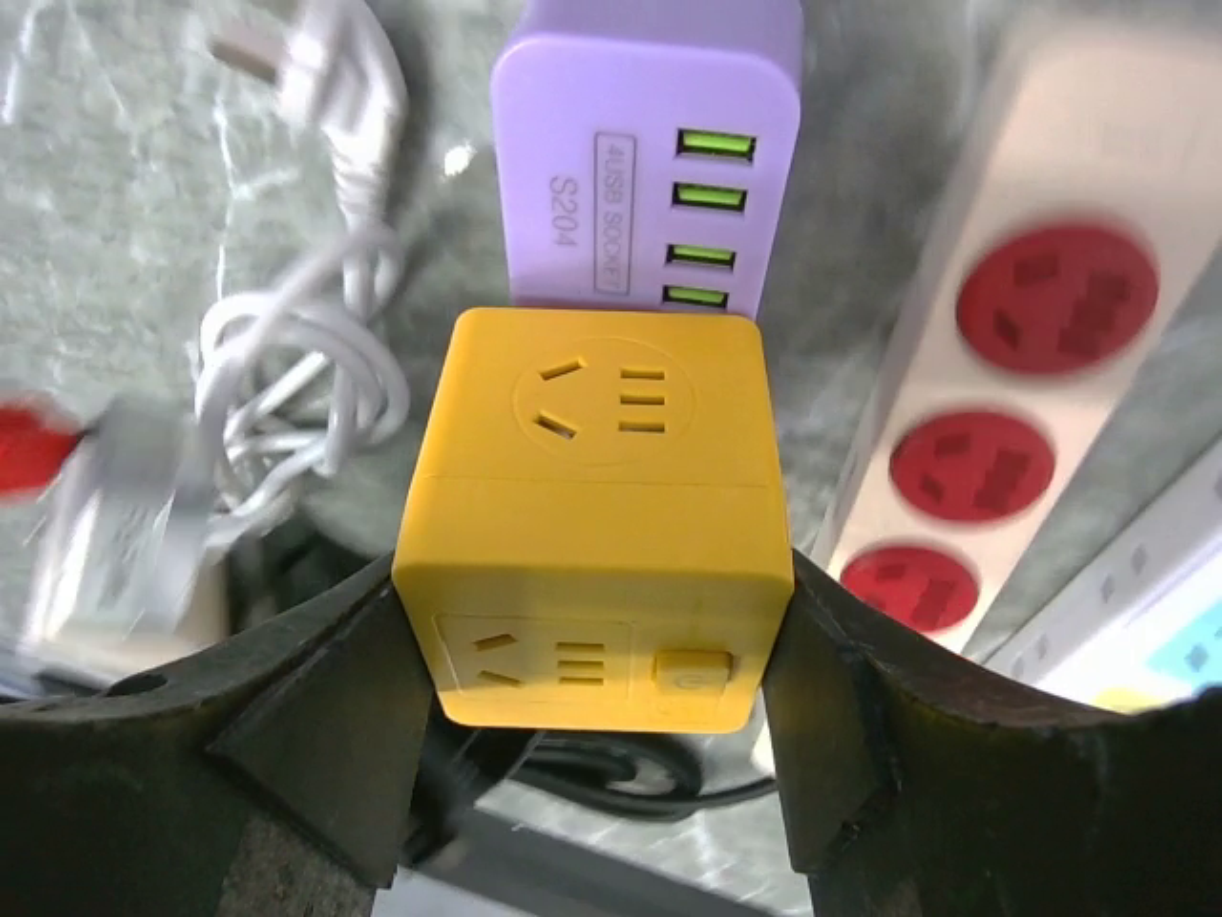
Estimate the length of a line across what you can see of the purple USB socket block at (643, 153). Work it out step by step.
Actual size ≈ 4.9 cm
Edge pixels: (496, 147), (791, 160)
Size in pixels = √((791 - 496)² + (160 - 147)²) = 295 px
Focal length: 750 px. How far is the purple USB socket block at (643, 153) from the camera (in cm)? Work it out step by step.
Distance from the camera = focal length × actual size / size in pixels = 750 × 4.9 / 295 = 12.5 cm
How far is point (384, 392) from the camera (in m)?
0.244
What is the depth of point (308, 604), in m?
0.103
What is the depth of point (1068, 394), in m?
0.163
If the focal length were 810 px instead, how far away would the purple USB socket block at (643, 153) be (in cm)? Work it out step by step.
Distance from the camera = focal length × actual size / size in pixels = 810 × 4.9 / 295 = 13.5 cm
